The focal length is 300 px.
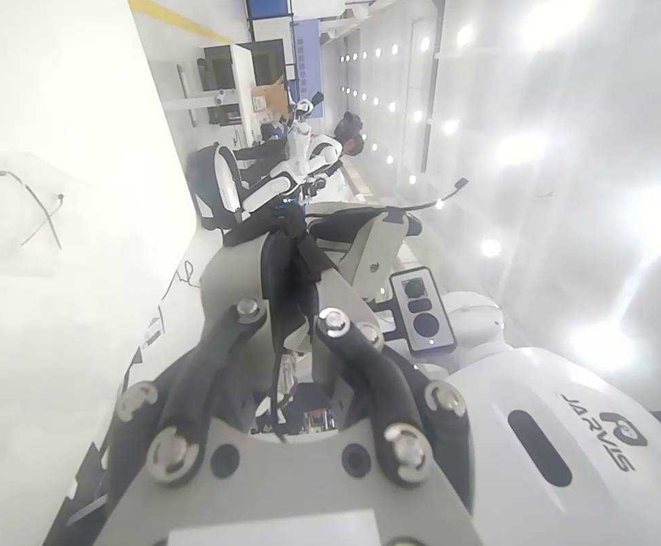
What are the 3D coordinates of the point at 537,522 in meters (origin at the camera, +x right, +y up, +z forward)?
(0.178, -0.215, 0.315)

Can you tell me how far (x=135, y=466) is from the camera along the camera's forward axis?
0.218ft

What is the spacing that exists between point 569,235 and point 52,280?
4.89 meters

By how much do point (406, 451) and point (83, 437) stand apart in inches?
16.12

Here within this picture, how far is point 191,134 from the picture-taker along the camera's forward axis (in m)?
2.26

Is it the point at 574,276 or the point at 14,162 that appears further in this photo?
the point at 574,276

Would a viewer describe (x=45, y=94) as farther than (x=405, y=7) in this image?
No

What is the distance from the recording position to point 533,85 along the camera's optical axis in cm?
398.9

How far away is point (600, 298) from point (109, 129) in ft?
15.88

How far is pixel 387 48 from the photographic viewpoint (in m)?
5.84

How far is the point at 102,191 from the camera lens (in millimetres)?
368

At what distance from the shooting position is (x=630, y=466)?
0.32 m

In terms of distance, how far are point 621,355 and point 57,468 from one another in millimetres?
4933

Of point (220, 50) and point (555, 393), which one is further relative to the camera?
point (220, 50)

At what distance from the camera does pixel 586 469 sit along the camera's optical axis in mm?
322

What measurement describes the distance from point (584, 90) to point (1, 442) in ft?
16.60

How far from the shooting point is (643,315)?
11.729 feet

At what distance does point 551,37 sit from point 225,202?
4.42 meters

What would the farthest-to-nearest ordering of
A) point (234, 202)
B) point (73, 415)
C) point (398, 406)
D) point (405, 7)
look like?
point (405, 7) → point (234, 202) → point (73, 415) → point (398, 406)

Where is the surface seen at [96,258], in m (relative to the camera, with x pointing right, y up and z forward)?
(-0.295, 0.019, 0.353)

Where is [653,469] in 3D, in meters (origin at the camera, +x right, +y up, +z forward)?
(0.281, -0.168, 0.322)

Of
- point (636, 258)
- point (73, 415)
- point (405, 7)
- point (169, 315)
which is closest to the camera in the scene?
point (73, 415)

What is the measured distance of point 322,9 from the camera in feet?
16.97
